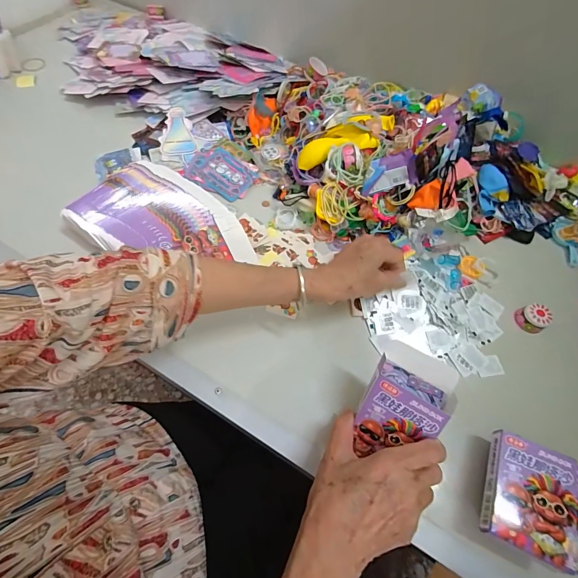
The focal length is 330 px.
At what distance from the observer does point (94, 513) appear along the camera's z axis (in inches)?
10.35

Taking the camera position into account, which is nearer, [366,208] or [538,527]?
[538,527]

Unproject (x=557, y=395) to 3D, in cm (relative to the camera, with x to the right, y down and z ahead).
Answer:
(31.3, 12.5, 38.9)

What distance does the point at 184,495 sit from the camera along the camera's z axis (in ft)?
1.194

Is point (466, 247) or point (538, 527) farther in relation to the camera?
point (466, 247)

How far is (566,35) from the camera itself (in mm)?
534

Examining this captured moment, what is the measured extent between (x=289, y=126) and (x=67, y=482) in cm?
53.3

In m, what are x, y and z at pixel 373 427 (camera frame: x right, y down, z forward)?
(0.079, 0.129, 0.309)

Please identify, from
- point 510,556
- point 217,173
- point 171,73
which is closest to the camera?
point 510,556

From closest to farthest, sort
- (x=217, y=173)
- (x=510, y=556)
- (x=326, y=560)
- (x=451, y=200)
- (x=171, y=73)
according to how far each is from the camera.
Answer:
(x=326, y=560) < (x=510, y=556) < (x=451, y=200) < (x=217, y=173) < (x=171, y=73)

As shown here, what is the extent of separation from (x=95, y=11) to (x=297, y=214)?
762 mm

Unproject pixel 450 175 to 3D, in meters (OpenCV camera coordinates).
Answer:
(0.221, -0.155, 0.455)

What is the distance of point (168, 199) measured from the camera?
1.451ft

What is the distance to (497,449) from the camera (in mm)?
320

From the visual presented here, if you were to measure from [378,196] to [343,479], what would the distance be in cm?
34.8

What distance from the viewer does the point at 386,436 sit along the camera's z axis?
305 millimetres

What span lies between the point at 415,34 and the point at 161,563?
0.797m

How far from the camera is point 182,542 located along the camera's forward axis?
13.07 inches

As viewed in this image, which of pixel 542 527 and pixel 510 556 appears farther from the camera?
pixel 510 556

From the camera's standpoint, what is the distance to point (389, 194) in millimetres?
465

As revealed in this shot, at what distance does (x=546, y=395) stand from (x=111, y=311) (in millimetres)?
472

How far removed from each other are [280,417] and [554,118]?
2.412 ft

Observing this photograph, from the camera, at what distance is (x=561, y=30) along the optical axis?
0.531 metres
